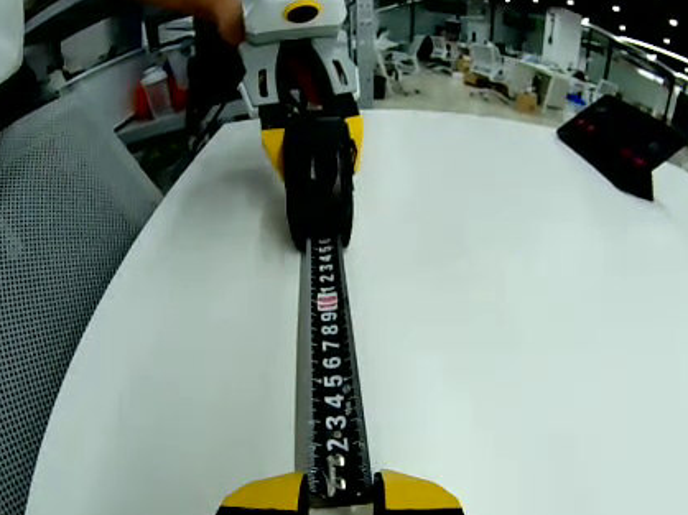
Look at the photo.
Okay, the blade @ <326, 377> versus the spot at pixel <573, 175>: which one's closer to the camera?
Of the blade @ <326, 377> and the spot at pixel <573, 175>, the camera is closer to the blade @ <326, 377>.

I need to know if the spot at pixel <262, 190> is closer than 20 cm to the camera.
no

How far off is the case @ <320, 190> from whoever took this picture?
The depth at the case @ <320, 190> is 22.8 cm.

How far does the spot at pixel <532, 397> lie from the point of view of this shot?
The spot at pixel <532, 397> has a depth from the camera of 14.7 cm.

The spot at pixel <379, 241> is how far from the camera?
The spot at pixel <379, 241> sits 26.1 cm from the camera.

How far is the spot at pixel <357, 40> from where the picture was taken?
The estimated depth of the spot at pixel <357, 40> from the camera is 96.1 cm.

